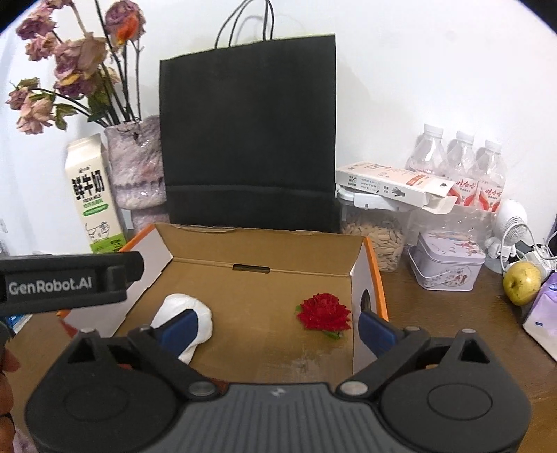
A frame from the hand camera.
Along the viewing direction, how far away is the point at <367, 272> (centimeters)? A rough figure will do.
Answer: about 29 centimeters
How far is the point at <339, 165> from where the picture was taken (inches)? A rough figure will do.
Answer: about 16 inches
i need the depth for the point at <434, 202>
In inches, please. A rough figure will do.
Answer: about 10 inches
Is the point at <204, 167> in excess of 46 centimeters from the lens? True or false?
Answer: false
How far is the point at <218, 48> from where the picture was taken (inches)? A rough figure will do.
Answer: about 10 inches
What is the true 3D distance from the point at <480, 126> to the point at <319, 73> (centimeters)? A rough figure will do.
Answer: about 31 centimeters
